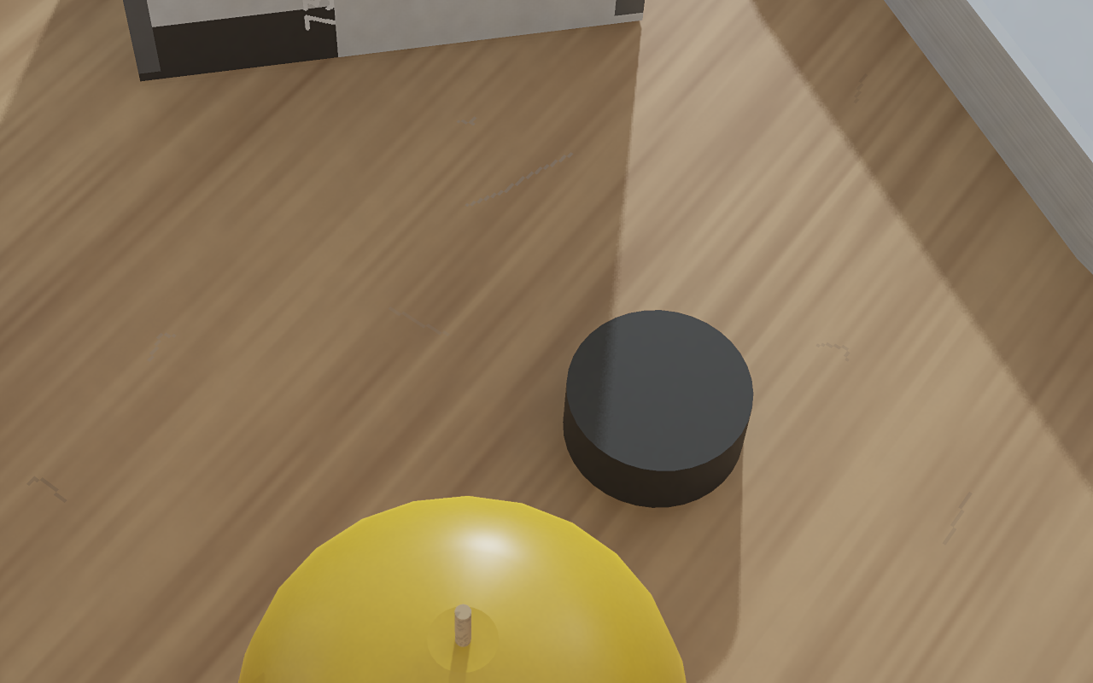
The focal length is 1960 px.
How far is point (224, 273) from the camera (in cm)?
42.3
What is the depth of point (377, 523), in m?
0.325
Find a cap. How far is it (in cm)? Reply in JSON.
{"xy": [657, 408], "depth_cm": 39.0}
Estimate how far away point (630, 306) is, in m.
0.422
